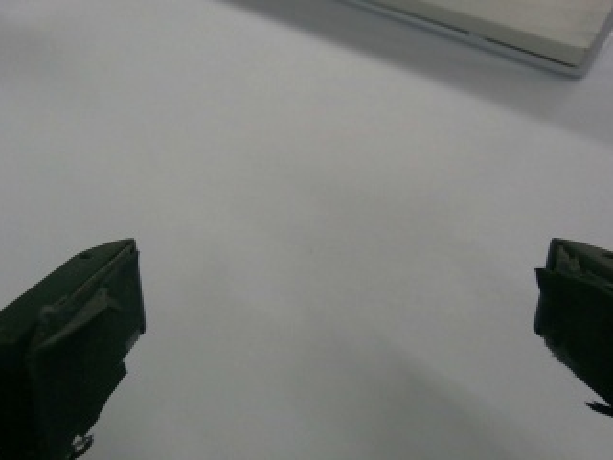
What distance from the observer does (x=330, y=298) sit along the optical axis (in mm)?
153

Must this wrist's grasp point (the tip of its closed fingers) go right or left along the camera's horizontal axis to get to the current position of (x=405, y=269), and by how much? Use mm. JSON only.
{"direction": "right", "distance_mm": 30}

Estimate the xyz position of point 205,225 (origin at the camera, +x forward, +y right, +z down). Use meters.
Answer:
(0.175, -0.042, -0.002)

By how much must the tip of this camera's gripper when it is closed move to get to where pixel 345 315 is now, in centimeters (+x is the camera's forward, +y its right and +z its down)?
(3.7, 0.6, 2.4)

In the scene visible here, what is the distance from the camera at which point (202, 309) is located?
152mm

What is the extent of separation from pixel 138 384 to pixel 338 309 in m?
0.07

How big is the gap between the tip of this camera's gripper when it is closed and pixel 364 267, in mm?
51

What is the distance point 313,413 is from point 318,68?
0.605 ft

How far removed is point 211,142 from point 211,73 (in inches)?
2.33

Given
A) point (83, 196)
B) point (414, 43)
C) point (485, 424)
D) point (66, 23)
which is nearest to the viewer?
point (485, 424)

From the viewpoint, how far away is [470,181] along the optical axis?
18.3 cm

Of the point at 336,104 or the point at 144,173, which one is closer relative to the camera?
the point at 144,173

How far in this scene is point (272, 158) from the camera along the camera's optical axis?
196 mm

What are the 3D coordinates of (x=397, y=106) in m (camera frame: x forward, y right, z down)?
(0.215, 0.047, -0.064)

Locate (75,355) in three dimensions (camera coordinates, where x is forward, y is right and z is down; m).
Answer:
(0.065, -0.036, 0.020)

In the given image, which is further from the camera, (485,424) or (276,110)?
(276,110)

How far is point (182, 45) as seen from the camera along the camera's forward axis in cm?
25.8

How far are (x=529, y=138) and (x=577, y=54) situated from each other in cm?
6.0

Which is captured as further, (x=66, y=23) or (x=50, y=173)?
(x=66, y=23)

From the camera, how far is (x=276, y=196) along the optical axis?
183mm

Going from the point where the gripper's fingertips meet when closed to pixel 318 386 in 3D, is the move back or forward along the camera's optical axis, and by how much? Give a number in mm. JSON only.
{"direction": "forward", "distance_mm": 23}

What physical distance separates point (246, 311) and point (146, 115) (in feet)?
0.42

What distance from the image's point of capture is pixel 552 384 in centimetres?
13.2

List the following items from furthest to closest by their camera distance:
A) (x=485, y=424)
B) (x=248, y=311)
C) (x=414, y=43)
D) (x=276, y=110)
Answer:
(x=414, y=43) → (x=276, y=110) → (x=248, y=311) → (x=485, y=424)

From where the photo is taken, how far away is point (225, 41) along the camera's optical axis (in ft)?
0.85

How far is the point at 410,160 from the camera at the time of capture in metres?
0.19

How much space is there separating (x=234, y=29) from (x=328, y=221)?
0.17 metres
